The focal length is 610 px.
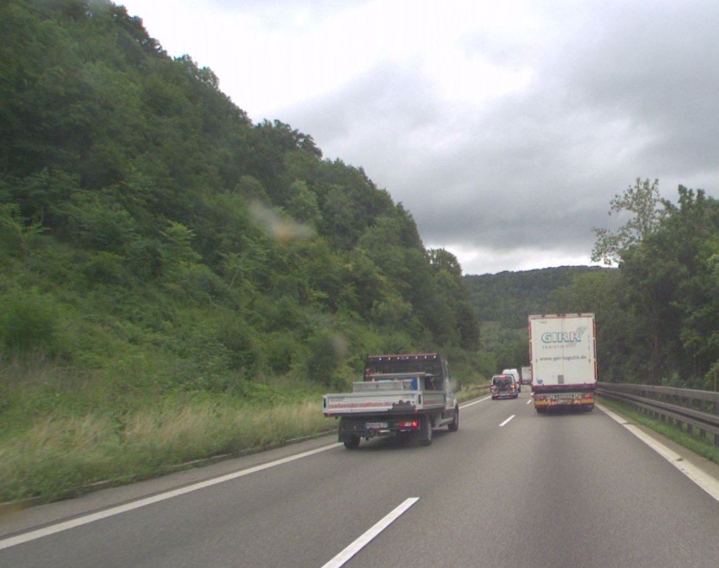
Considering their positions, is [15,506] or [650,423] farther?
[650,423]

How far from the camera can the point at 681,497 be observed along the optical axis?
6.58 m

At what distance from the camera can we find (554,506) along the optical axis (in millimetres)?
6683

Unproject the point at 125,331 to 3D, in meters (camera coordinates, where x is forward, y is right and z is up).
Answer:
(49.04, -14.96, -3.54)

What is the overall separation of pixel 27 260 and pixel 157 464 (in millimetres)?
55497

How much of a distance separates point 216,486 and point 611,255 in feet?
163

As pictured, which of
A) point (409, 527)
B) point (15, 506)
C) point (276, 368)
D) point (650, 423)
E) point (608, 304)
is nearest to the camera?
point (409, 527)

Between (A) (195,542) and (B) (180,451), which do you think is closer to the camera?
(A) (195,542)

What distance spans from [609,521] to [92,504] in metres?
6.90

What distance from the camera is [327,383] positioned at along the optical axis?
33.3m

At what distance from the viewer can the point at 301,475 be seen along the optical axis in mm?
10887

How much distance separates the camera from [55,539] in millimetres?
7275

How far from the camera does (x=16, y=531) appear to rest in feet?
25.8

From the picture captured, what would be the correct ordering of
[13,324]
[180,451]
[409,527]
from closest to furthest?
[409,527] < [180,451] < [13,324]

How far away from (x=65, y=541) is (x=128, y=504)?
1.98 m

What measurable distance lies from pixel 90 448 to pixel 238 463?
8.32 ft

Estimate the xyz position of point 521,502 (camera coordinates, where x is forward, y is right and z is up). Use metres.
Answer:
(7.14, 1.95, -2.63)

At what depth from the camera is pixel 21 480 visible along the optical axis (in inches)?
374

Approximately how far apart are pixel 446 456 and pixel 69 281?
53493 millimetres

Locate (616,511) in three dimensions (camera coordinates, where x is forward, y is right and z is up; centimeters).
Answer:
(616, 280, -247)

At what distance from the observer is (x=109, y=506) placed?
29.6 feet

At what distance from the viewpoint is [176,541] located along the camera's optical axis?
22.3 feet

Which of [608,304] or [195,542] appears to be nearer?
[195,542]
